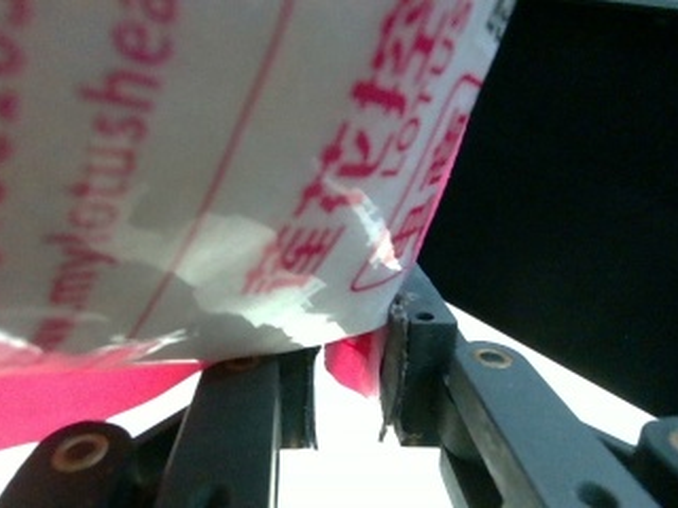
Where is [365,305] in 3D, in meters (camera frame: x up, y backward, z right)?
(-0.008, -0.074, 0.004)

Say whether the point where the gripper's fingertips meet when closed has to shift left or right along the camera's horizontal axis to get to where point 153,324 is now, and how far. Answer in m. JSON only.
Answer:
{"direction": "left", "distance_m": 0.023}

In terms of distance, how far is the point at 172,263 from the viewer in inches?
2.00

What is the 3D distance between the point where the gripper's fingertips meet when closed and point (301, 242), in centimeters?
5.7

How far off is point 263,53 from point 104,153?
17mm

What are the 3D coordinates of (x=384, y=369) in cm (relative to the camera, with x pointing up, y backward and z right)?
(-2.1, -8.5, 0.8)

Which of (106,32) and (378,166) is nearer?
(106,32)

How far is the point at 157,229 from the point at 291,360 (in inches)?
1.47

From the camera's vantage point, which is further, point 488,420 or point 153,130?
point 488,420

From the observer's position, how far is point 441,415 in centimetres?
8.1

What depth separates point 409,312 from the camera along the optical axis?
7.8 centimetres

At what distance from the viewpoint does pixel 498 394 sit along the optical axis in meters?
0.065

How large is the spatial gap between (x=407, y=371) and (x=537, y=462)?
0.027m

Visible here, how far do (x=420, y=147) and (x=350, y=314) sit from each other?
0.029m

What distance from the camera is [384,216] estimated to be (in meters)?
0.063

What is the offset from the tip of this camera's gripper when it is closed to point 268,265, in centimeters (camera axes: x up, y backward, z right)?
(0.6, 5.6, -0.9)

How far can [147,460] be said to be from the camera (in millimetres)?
60

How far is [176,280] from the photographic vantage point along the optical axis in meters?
0.053

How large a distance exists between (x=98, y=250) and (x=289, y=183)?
21 millimetres

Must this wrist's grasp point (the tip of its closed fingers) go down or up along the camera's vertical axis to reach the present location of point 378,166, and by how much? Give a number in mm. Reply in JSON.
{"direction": "up", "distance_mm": 18}

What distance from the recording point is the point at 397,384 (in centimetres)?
8.0

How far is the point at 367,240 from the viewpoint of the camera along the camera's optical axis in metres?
0.064

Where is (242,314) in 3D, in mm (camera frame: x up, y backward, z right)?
(-8, -63, -13)
